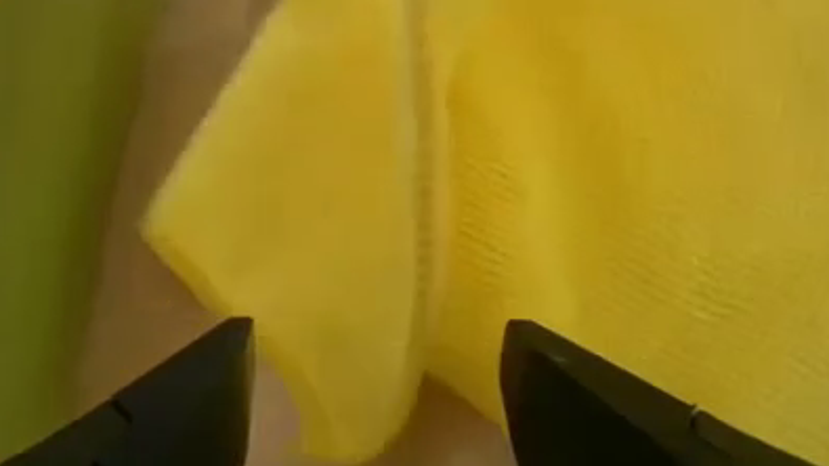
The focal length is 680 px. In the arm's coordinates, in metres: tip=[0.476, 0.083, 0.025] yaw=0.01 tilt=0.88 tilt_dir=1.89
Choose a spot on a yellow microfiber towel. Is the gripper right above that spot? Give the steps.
Yellow microfiber towel: pixel (599, 114)
Where the gripper would land: (412, 379)
Error right in the picture ≈ 0.040 m
Error up in the picture ≈ 0.049 m
Picture right, in the arm's axes = (cos(yaw), sin(yaw)) = (cos(0.01), sin(0.01)) = (1.000, 0.010)
Picture up, in the arm's axes = (-sin(yaw), cos(yaw)) = (-0.010, 1.000)
Move = error right × picture right + error up × picture up = 0.040 × (1.000, 0.010) + 0.049 × (-0.010, 1.000) = (0.040, 0.049) m
New position = tip + move = (0.476, 0.083) + (0.040, 0.049) = (0.516, 0.132) m
Distance to move = √(0.040² + 0.049²) = 0.063 m
Lined up (within 0.02 m)? 0.063 ≥ 0.02, so no
